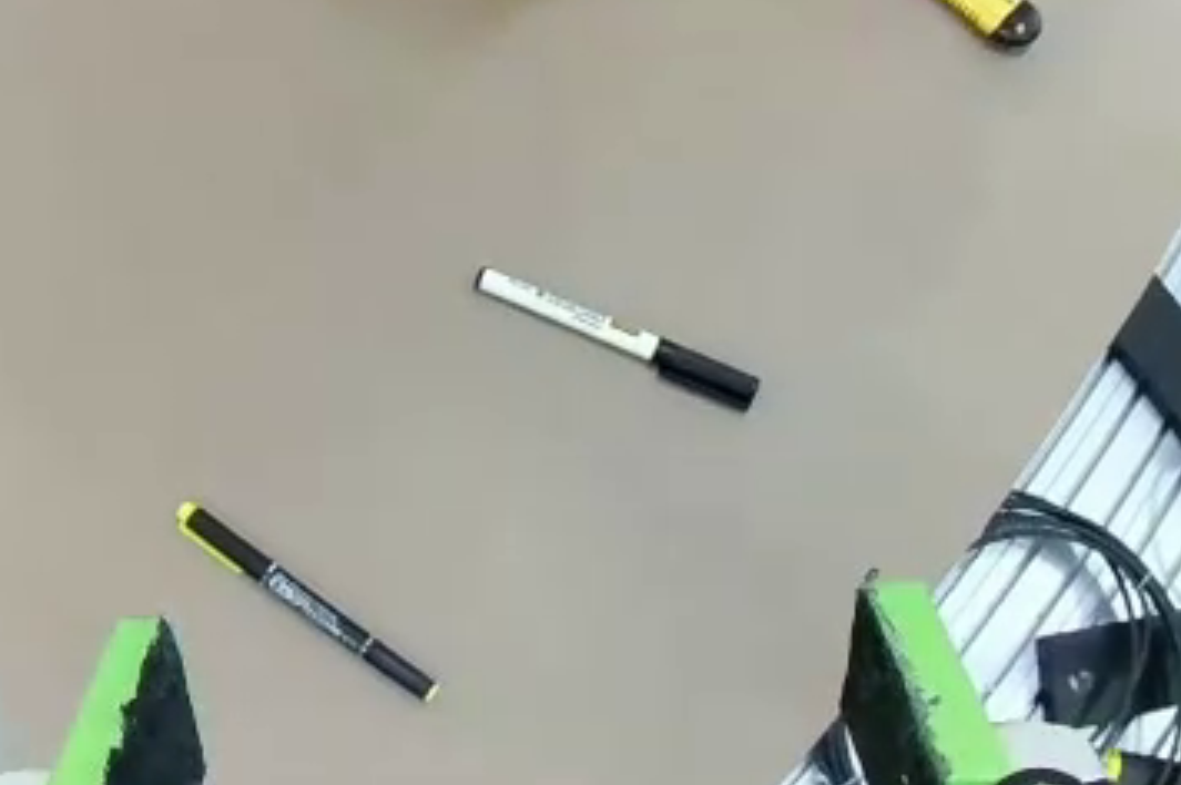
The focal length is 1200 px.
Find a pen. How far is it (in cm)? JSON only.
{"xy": [197, 523], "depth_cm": 49.7}
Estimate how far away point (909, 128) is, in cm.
59.3
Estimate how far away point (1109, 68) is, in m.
0.615
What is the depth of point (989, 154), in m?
0.590
